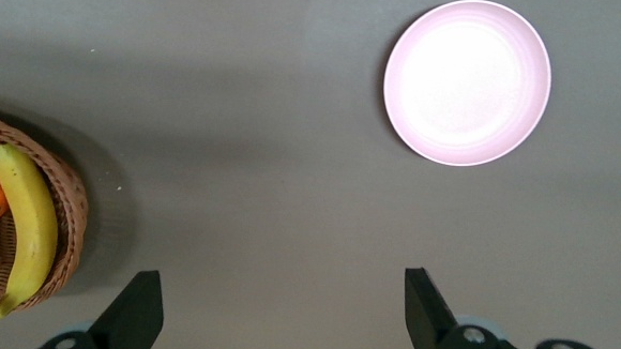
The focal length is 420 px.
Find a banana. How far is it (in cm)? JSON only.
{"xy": [24, 185], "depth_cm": 48.0}
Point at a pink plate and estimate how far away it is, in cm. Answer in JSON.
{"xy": [469, 70], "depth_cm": 50.0}
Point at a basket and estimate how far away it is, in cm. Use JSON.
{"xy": [66, 201], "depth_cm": 47.3}
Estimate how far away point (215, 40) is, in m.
0.506
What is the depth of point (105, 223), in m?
0.554
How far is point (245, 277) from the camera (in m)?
0.567
